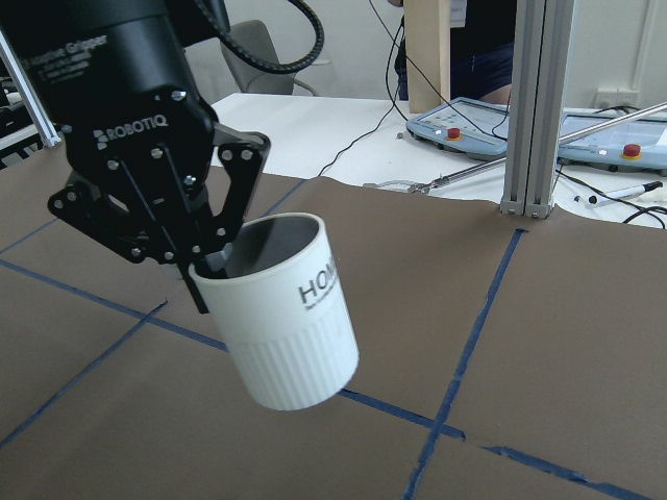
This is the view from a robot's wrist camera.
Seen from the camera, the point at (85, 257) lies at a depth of 0.781 meters.
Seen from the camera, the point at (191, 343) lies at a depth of 0.581 meters.
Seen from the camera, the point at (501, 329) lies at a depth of 0.532 meters.
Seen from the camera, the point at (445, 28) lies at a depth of 1.251 meters.
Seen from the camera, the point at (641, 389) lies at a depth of 0.447 meters.
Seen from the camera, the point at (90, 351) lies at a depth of 0.596 meters.
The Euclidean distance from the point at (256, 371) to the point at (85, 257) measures 0.580 meters.
